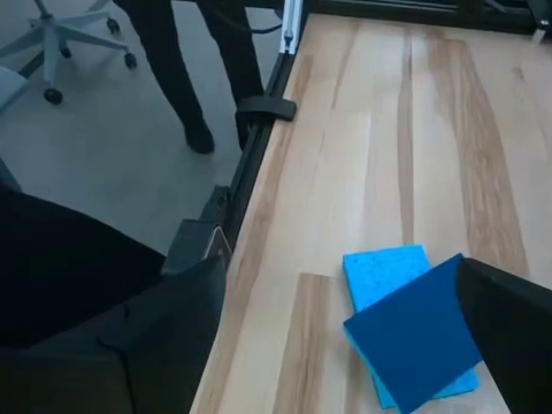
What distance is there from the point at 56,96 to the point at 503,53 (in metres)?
1.883

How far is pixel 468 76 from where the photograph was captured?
0.433 metres

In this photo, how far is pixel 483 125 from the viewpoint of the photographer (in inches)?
14.98

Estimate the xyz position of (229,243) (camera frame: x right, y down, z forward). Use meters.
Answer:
(-0.038, 0.030, 0.315)

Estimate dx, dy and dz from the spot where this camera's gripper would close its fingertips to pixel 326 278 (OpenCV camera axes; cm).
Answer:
(2.0, 3.7, 18.3)

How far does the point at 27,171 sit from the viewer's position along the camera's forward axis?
1.539m

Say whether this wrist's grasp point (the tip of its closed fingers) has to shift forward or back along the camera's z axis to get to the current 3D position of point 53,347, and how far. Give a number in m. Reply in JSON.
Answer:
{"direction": "back", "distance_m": 0.047}

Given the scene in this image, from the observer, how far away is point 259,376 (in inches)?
10.07

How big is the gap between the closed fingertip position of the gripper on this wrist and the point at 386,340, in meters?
0.156

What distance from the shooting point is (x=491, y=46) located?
1.528 feet

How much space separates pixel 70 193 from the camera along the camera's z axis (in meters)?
1.442

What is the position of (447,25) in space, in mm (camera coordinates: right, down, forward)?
(239, -252, 500)

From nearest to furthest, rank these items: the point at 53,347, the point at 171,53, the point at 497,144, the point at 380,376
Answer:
the point at 53,347 < the point at 380,376 < the point at 497,144 < the point at 171,53

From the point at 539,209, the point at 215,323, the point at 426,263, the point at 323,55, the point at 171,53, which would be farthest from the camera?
the point at 171,53

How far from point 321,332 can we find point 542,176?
26.0 centimetres

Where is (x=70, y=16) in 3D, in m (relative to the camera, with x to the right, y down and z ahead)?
(-1.065, -0.993, 2.026)

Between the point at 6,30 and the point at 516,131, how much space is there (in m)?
2.569

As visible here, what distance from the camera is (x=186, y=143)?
1523 millimetres

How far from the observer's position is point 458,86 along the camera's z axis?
0.423 meters

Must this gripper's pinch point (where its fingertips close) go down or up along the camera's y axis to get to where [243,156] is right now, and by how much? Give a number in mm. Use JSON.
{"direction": "up", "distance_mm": 69}

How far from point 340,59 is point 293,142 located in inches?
6.42

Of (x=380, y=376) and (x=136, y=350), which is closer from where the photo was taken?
(x=136, y=350)

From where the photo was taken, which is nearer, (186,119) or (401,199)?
(401,199)

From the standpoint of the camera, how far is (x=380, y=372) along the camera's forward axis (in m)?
0.228

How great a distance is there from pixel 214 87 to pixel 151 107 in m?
0.295

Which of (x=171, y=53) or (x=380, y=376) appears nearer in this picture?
(x=380, y=376)

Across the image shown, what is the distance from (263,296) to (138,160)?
136.2 centimetres
